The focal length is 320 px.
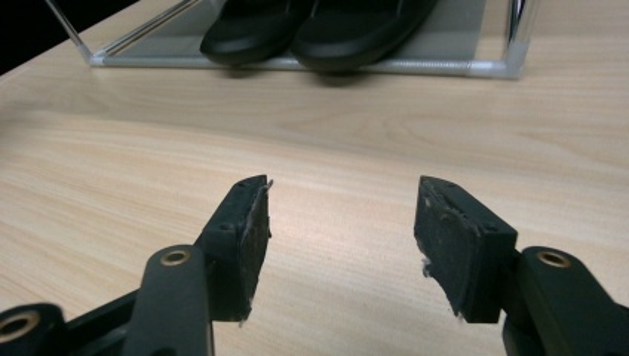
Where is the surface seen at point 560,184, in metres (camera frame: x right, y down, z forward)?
(0.125, 0.004, 0.162)

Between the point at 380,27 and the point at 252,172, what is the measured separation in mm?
148

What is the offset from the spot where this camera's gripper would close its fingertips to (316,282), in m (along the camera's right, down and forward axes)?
(-0.007, 0.043, 0.039)

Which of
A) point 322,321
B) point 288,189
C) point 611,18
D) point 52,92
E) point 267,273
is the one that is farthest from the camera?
point 52,92

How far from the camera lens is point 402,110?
228 mm

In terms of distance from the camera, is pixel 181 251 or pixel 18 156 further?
pixel 18 156

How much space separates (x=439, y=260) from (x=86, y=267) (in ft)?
0.64

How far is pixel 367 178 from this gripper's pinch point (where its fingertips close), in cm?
8.2

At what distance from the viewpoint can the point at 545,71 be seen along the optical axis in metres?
0.23

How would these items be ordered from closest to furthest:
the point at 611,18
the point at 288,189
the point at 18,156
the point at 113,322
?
the point at 113,322 → the point at 288,189 → the point at 611,18 → the point at 18,156

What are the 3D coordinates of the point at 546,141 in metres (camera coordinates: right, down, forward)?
(0.133, -0.021, 0.183)

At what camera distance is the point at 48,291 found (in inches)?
7.02

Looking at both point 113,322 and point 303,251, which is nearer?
point 113,322

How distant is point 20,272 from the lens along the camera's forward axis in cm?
19.3

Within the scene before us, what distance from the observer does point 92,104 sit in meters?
0.34

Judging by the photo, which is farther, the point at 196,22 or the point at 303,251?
the point at 196,22

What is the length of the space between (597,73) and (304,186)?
21.0cm

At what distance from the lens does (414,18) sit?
269 millimetres

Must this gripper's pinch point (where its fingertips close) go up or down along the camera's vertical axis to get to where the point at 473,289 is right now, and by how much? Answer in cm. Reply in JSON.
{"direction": "down", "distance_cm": 1.9}

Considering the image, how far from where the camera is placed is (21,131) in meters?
0.33

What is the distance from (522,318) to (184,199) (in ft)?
0.63

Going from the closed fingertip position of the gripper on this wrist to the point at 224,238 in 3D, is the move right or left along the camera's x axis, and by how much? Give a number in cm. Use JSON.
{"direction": "left", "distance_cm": 2.8}

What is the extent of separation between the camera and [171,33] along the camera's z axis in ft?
1.43

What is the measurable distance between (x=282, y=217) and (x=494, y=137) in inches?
5.33

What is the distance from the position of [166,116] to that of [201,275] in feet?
0.86

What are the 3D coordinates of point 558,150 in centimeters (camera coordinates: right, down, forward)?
(13.5, -1.5, 17.7)

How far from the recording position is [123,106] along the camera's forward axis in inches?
12.63
